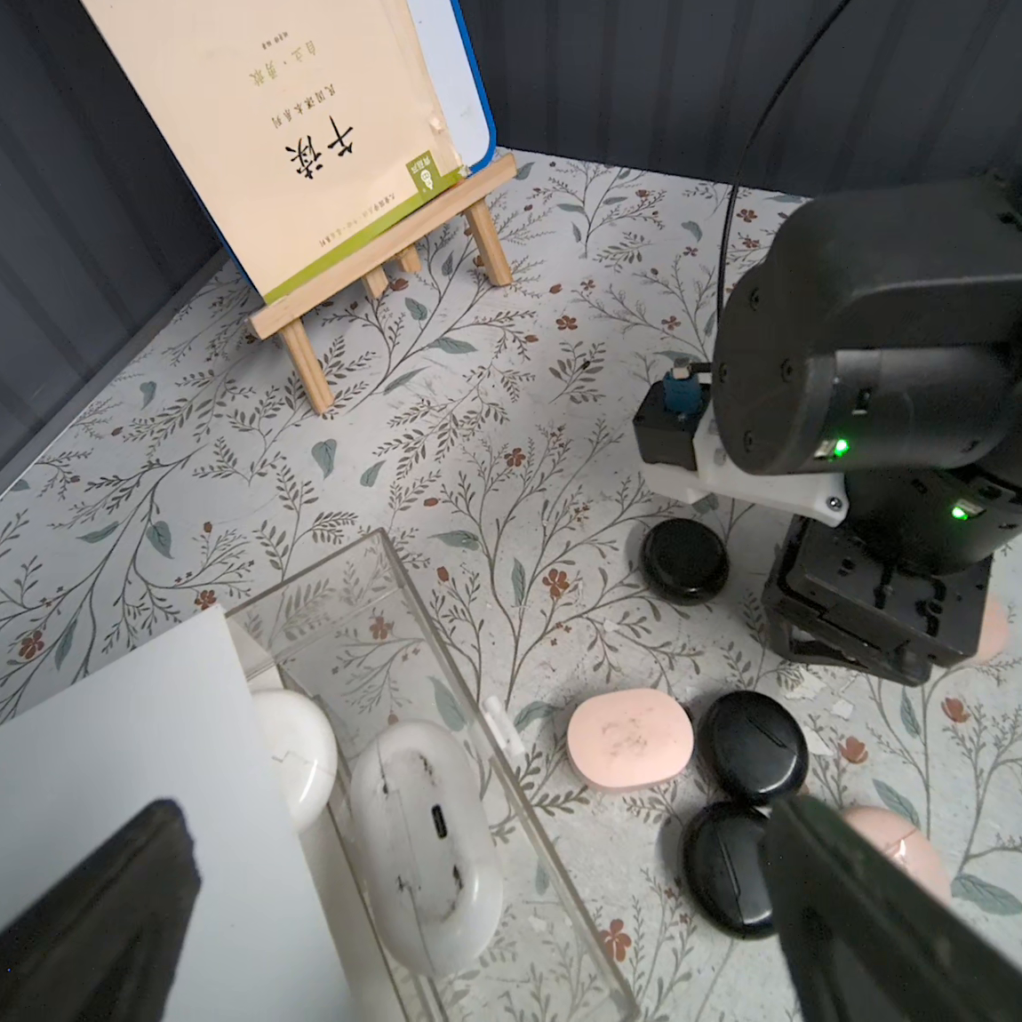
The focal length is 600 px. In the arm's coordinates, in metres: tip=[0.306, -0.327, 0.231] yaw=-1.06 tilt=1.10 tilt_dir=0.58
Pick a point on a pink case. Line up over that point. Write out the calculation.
Pink case: at (631, 730)
Where the gripper would land: (538, 907)
Offset right in the picture ≈ 0.048 m
Offset up in the picture ≈ 0.063 m
Picture right, in the arm's axes = (cos(yaw), sin(yaw)) = (cos(-1.06), sin(-1.06)) = (0.489, -0.872)
Picture up, in the arm's axes = (-sin(yaw), cos(yaw)) = (0.872, 0.489)
Move = offset right · picture right + offset up · picture up = 0.048 · (0.489, -0.872) + 0.063 · (0.872, 0.489) = (0.078, -0.011) m
Target = tip + move = (0.306, -0.327) + (0.078, -0.011) = (0.384, -0.338) m
Length of the move = √(0.078² + (-0.011)²) = 0.079 m
Lined up already (within 0.02 m)? 0.079 ≥ 0.02, so no
